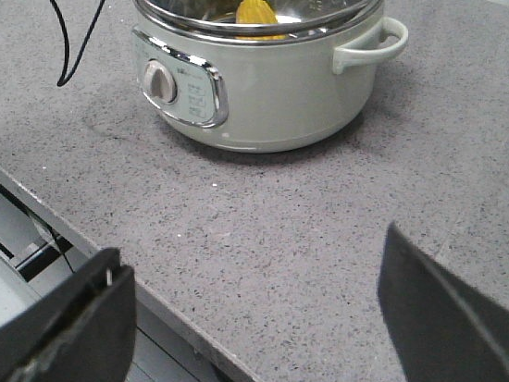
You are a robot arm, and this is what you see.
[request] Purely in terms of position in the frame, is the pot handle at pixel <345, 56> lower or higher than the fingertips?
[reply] Higher.
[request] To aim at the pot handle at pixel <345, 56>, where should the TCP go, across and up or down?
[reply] 7.5cm right and 1.4cm up.
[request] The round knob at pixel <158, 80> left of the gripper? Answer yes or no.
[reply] Yes.
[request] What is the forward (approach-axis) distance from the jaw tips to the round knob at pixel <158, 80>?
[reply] 29.2cm.
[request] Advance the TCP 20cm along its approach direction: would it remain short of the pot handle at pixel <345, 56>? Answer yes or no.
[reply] Yes.
